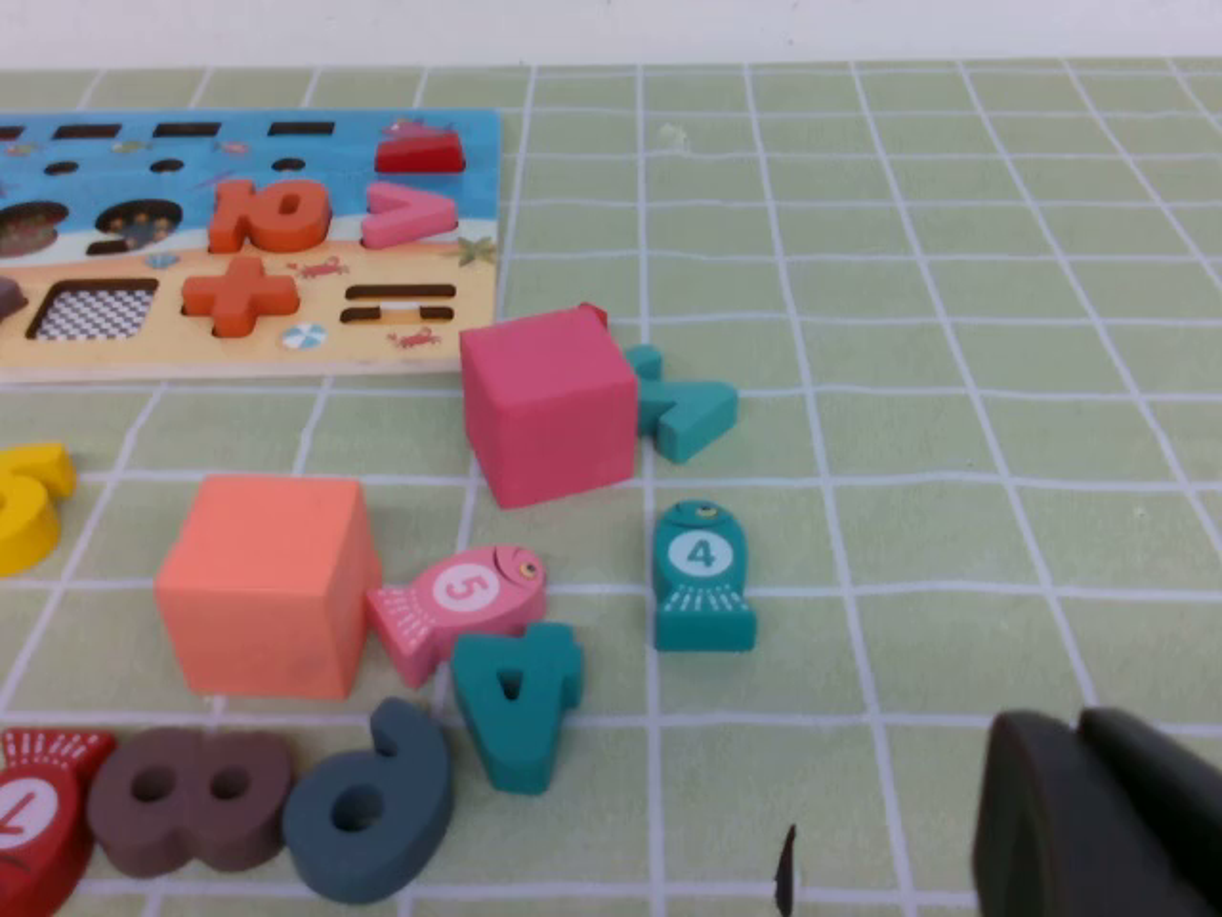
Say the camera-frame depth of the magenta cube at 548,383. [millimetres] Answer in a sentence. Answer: Relative to the camera, the magenta cube at 548,383 sits at a depth of 288 millimetres.
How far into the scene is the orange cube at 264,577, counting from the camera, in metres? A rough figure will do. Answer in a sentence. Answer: From the lens, the orange cube at 264,577 is about 0.24 metres away.
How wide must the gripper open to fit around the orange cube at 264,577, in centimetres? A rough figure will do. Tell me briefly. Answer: The orange cube at 264,577 is approximately 4 centimetres in width.
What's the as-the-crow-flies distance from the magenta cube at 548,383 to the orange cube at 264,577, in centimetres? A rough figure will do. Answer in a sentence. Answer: A straight line from the magenta cube at 548,383 to the orange cube at 264,577 would be 9 centimetres long.
